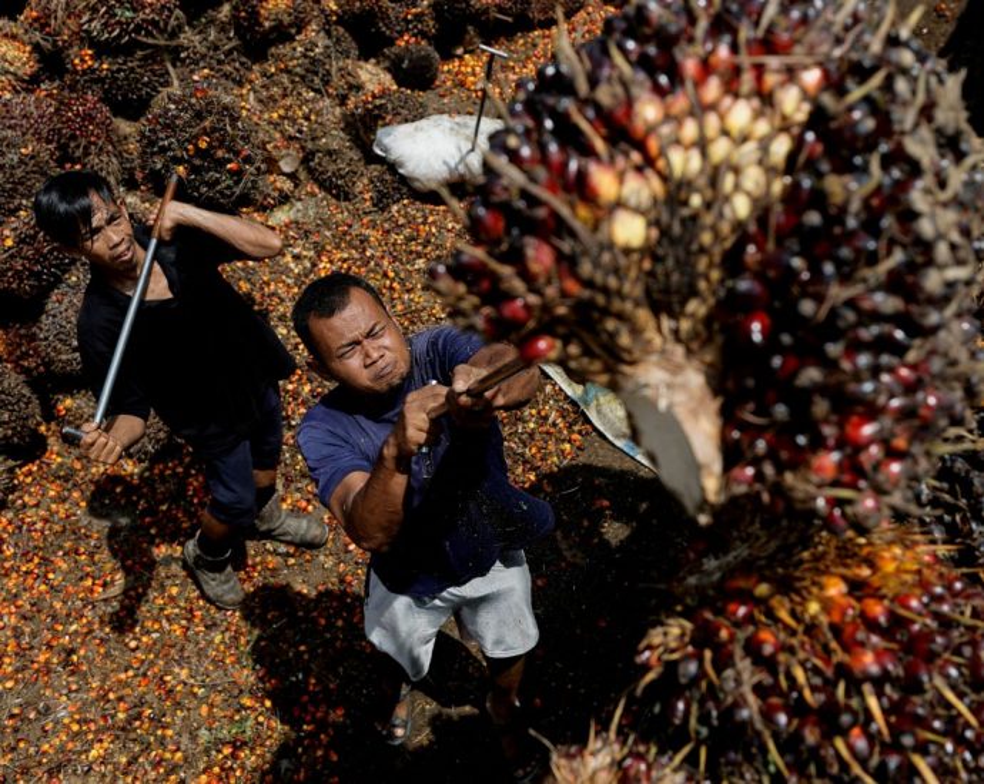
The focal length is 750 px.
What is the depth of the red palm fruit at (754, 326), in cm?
136.1
